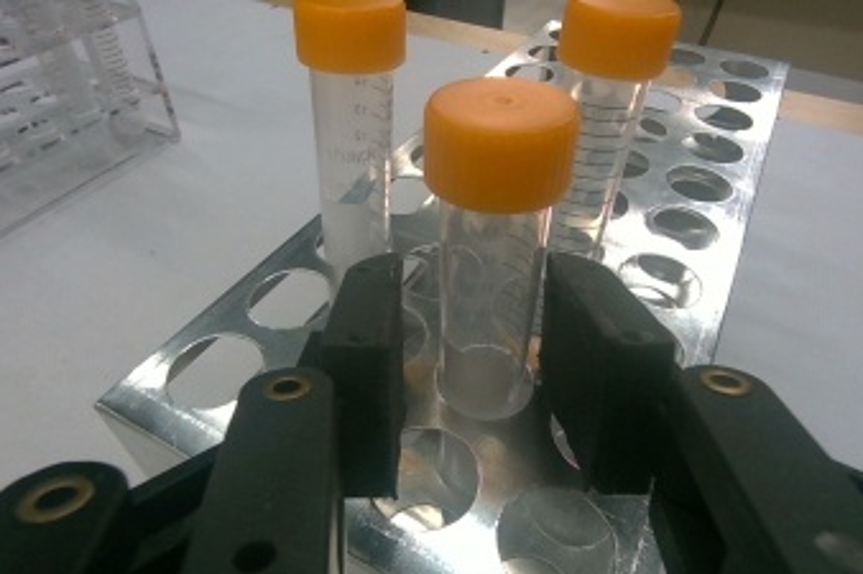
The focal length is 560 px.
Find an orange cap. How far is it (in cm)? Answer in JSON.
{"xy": [616, 39], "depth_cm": 9.8}
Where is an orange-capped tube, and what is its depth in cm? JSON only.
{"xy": [499, 121], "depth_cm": 6.8}
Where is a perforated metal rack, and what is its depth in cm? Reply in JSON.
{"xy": [491, 539], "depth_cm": 8.8}
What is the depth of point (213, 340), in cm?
11.7
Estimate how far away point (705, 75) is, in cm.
21.1
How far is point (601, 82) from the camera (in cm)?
10.3
